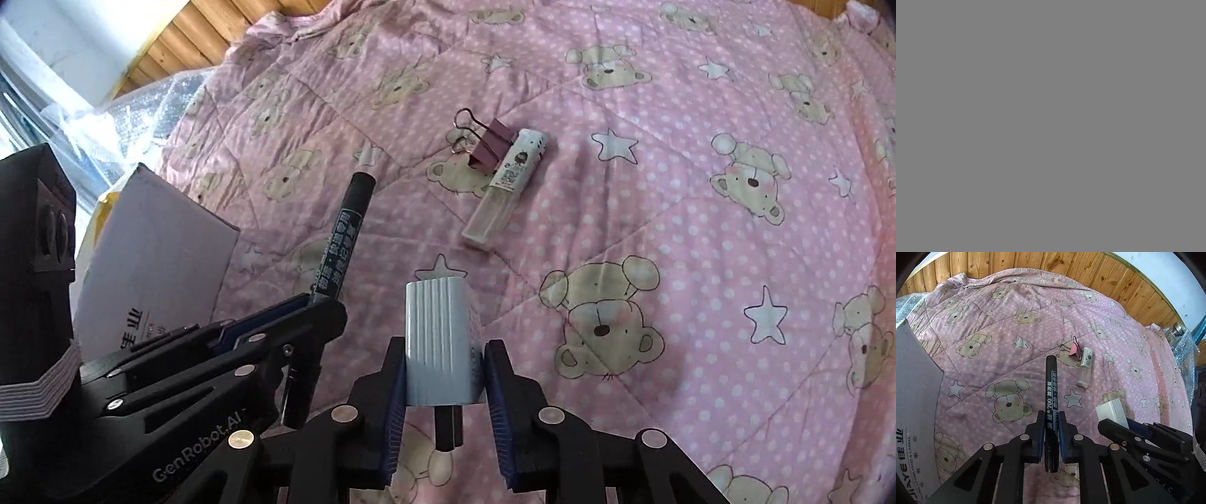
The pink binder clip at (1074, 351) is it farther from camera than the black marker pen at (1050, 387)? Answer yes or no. yes
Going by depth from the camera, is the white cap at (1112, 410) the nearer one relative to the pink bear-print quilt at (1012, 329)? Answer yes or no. yes
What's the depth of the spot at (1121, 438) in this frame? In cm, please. 8.9
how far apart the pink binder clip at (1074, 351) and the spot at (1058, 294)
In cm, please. 23.1
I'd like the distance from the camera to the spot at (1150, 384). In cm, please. 23.5
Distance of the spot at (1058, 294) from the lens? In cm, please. 28.4
